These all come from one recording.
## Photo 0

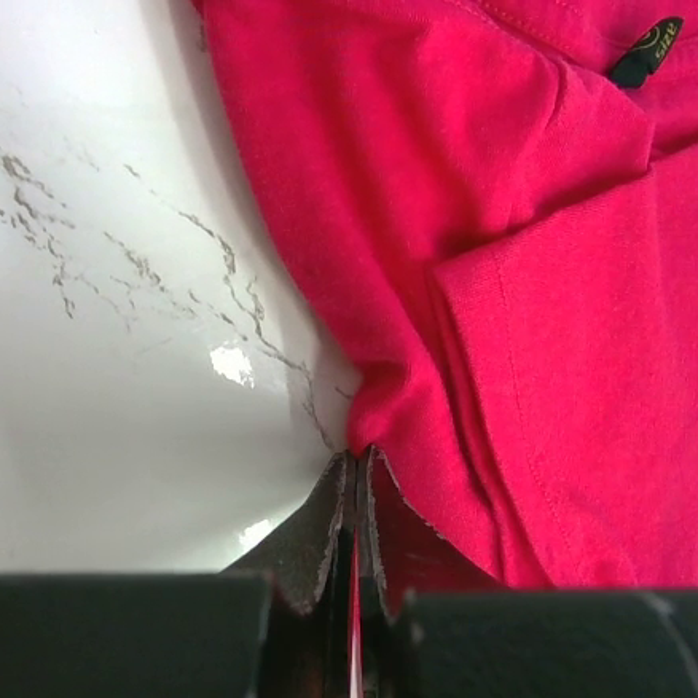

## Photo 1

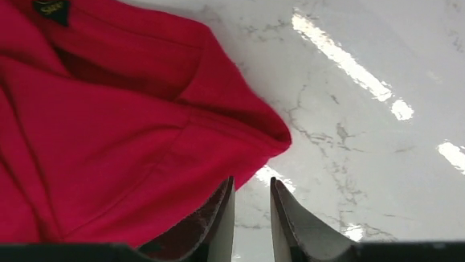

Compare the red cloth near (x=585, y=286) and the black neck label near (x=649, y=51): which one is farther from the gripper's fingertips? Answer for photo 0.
black neck label
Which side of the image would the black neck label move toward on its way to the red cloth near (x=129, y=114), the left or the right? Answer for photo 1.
right
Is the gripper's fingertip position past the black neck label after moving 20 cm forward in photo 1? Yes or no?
Yes.
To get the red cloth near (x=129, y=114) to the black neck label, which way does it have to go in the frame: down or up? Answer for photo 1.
up
